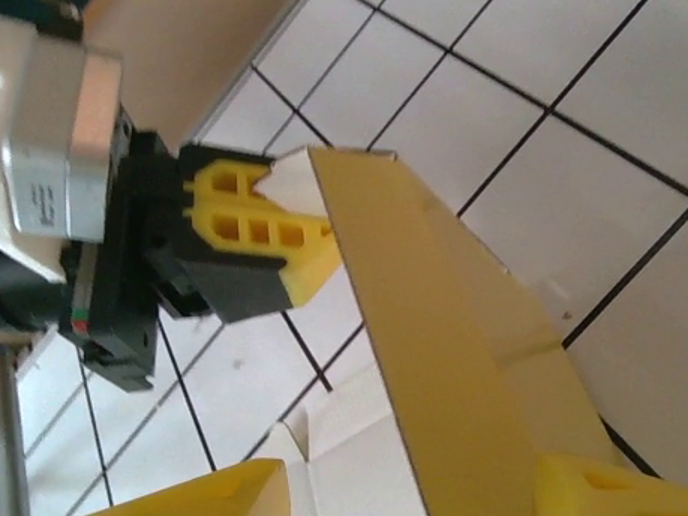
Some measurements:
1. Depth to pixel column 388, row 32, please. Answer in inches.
17.2 in
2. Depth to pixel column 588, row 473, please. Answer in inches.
3.1 in
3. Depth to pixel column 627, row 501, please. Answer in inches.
2.7 in
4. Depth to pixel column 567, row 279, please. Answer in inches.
10.8 in
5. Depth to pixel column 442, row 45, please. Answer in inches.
15.5 in
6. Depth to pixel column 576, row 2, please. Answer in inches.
13.0 in
